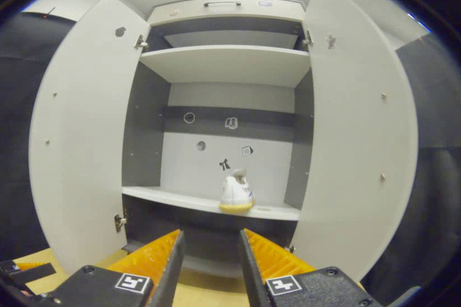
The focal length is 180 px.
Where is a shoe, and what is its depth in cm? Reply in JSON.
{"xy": [239, 198], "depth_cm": 37.6}
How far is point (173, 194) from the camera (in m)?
0.525
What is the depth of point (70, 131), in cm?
24.5
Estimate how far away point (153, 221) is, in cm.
60.5
